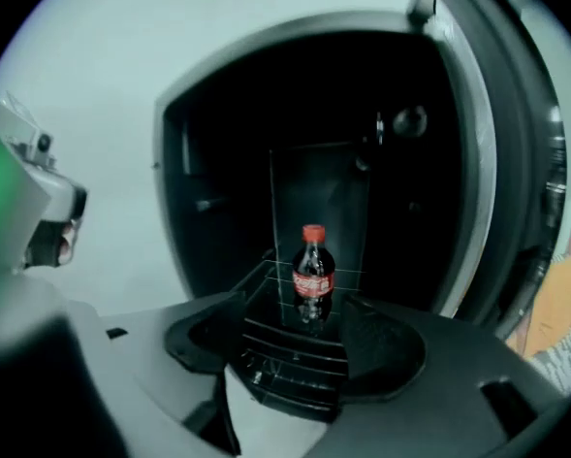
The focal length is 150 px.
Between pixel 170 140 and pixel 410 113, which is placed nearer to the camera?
pixel 410 113

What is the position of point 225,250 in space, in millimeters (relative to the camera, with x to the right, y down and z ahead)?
(-128, 46, 299)

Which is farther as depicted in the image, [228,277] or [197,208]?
[228,277]

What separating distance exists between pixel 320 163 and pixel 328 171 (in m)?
0.032

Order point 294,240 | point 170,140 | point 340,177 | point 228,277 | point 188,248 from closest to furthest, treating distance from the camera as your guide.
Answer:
point 170,140 < point 188,248 < point 228,277 < point 340,177 < point 294,240

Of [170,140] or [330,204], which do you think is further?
[330,204]

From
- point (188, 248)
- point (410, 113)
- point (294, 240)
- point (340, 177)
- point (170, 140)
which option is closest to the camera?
point (410, 113)

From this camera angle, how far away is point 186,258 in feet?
0.721

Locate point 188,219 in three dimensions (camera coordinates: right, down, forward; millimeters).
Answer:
(-159, -15, 218)

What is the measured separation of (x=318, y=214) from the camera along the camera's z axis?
428mm

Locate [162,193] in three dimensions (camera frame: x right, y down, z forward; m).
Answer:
(-0.181, -0.051, 0.178)

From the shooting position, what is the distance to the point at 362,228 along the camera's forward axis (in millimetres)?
387

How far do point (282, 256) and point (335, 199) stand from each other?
25.7cm

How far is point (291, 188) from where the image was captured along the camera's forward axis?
440 mm

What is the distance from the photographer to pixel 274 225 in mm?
484

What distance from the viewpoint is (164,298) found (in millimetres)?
237

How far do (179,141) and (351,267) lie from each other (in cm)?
50.8

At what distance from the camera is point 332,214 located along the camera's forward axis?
0.414 m

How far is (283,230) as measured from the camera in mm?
479

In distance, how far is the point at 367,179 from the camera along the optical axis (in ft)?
1.144

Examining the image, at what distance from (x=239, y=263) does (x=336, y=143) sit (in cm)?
40.5

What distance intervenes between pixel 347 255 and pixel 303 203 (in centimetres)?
20.9

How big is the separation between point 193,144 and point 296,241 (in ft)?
1.225
